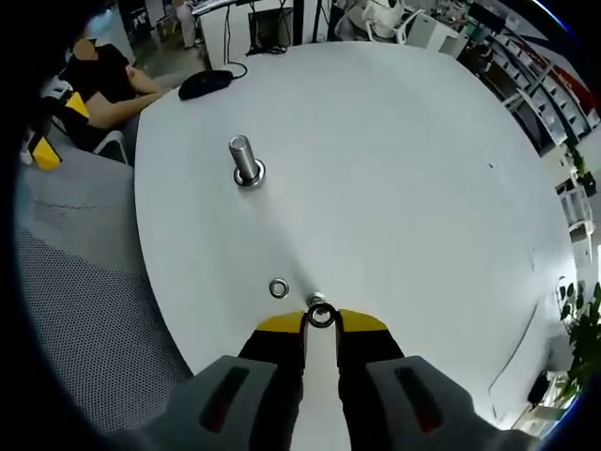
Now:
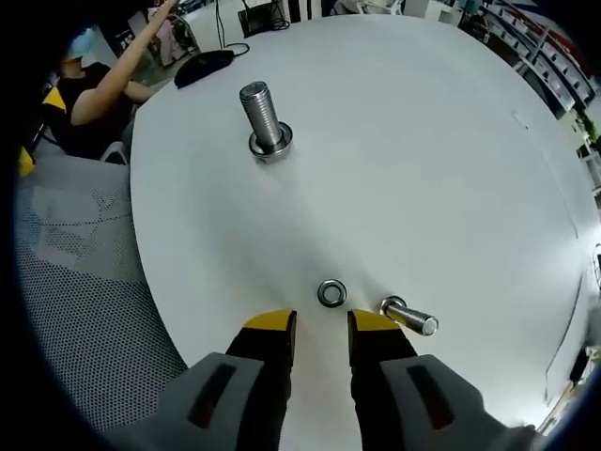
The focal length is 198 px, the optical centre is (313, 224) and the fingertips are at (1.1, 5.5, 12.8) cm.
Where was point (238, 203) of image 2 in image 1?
[222, 218]
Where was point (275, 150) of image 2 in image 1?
[253, 182]
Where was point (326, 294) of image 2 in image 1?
[275, 288]
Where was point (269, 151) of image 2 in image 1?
[248, 183]
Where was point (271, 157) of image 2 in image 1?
[250, 186]
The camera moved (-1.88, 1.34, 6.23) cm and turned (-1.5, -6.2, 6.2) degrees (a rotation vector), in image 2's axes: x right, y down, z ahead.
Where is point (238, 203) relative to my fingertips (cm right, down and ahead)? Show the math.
Match in image 1: (222, 218)
Lens distortion: small
Without the rotation = (222, 218) rotated by (1.5, 6.2, -6.2) degrees = (246, 222)
Shift in y = 222 − 203 = 19 px
Pixels from centre = 222 − 224 = -2 px
Depth = (focal length × move down − pixels from centre × move ahead) ÷ shift = (198 × 1.34 − (-2) × 6.23) ÷ 19 = (265.32 − (-12.46)) ÷ 19 = 277.78 ÷ 19 = 14.6 cm
Right of the camera ≈ -5.9 cm
Down from the camera ≈ -1.6 cm
Offset = (right, down, depth) − fingertips = (-5.9, -1.6, 14.6) − (1.1, 5.5, 12.8) = (-7.0, -7.1, 1.8) cm
Between the fingers? no
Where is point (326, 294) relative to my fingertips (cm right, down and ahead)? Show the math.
Match in image 1: (275, 288)
Lens distortion: too large to triangulate
Depth ≈ 13.0 cm
Right of the camera ≈ 0.9 cm
Down from the camera ≈ 4.8 cm
Offset = (right, down, depth) − fingertips = (0.9, 4.8, 13.0) − (1.1, 5.5, 12.8) = (-0.2, -0.7, 0.2) cm
Between the fingers? yes
